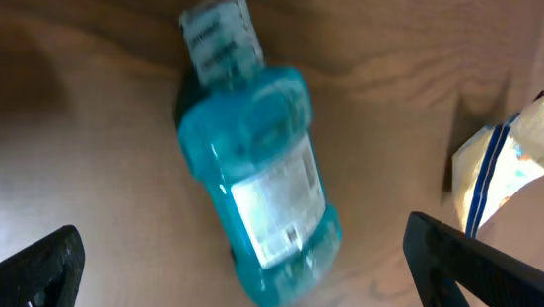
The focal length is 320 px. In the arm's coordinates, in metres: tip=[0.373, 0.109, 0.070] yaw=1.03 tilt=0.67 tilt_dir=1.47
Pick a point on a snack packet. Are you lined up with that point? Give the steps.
Snack packet: pixel (504, 172)
Going straight down, the gripper lands at: (141, 180)
Error right in the picture: about 0.367 m
Error up in the picture: about -0.044 m, ignoring height (the point only appears above the landing spot because of the viewpoint)
Picture right, in the arm's axes = (cos(yaw), sin(yaw)) = (cos(1.03), sin(1.03)) = (0.515, 0.857)
Picture up, in the arm's axes = (-sin(yaw), cos(yaw)) = (-0.857, 0.515)
Move = error right * picture right + error up * picture up = 0.367 * (0.515, 0.857) + (-0.044) * (-0.857, 0.515) = (0.227, 0.292) m
New position = tip + move = (0.373, 0.109) + (0.227, 0.292) = (0.600, 0.401) m
Length of the move = sqrt(0.227^2 + 0.292^2) = 0.370 m
Lined up (within 0.02 m)? 0.370 >= 0.02, so no
